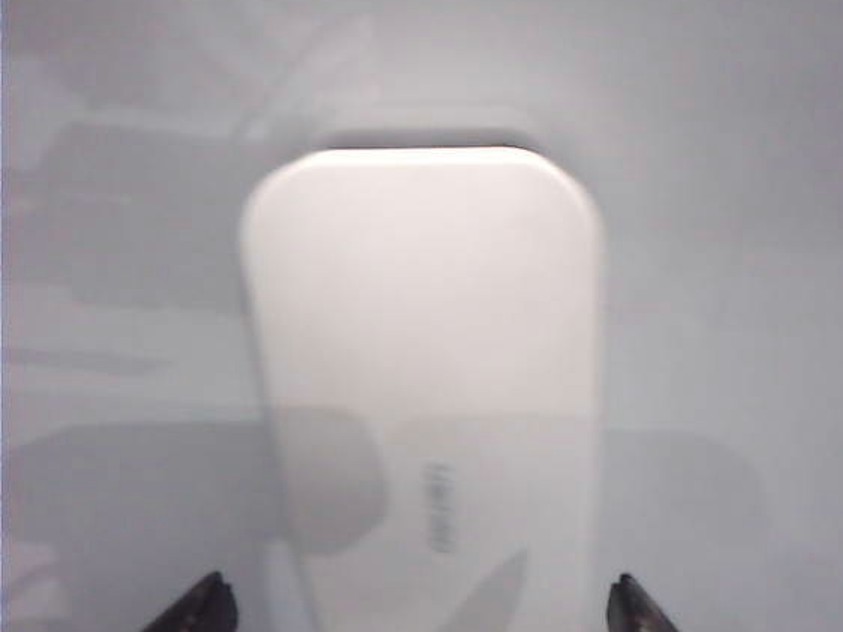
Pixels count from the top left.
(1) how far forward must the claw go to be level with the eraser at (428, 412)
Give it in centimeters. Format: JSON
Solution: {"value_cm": 4}
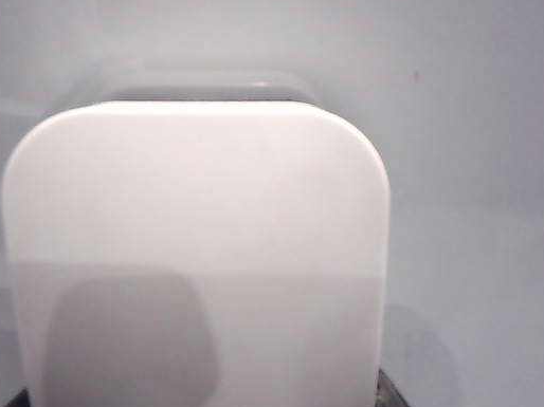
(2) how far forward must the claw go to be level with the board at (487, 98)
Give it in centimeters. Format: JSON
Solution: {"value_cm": 4}
